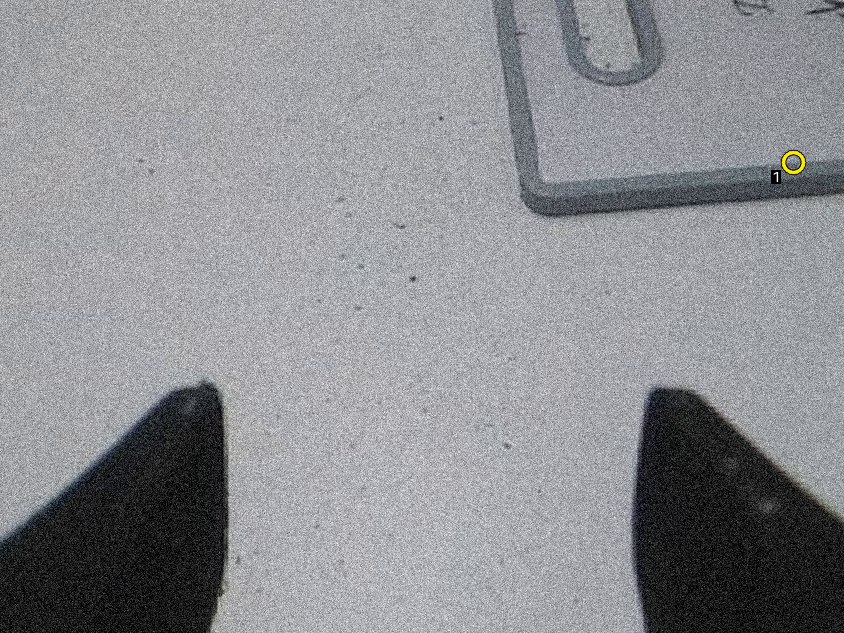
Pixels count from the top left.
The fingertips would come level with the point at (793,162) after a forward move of 0.286 m.
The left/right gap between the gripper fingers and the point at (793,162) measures 0.143 m to the right.
